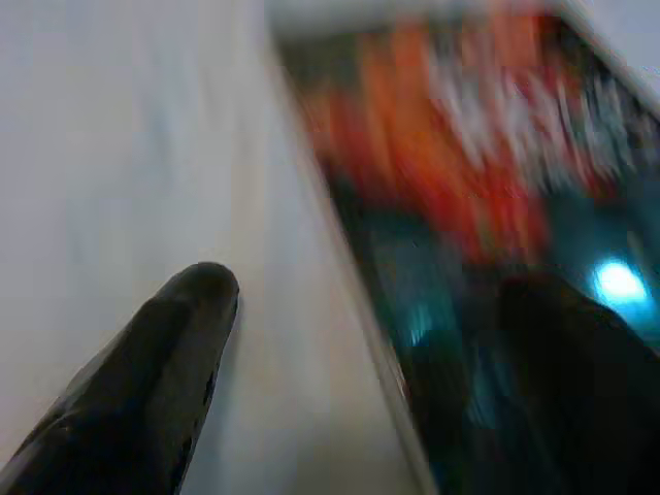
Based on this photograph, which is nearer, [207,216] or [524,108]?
[207,216]

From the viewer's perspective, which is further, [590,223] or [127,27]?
[127,27]

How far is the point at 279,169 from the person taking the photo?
13.5 centimetres

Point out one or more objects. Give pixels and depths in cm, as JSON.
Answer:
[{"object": "book", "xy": [464, 186], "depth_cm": 13.7}]

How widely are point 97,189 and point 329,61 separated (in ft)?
0.32

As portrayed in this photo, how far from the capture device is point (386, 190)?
0.436 feet

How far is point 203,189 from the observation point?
12.8 cm

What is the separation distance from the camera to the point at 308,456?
94mm

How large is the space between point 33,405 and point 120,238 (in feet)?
0.15

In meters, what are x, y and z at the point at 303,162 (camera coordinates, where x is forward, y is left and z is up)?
(0.137, 0.010, 0.029)

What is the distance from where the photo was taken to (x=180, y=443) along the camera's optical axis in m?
0.07

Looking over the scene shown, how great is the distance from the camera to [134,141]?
13.7cm

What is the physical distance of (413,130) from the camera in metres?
0.15

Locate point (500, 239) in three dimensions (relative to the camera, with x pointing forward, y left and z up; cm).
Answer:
(12.7, -5.1, 0.3)

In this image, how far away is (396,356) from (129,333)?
66mm

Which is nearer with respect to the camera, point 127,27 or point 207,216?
point 207,216

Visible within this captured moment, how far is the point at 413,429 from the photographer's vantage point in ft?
0.33

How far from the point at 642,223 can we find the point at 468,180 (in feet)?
0.20
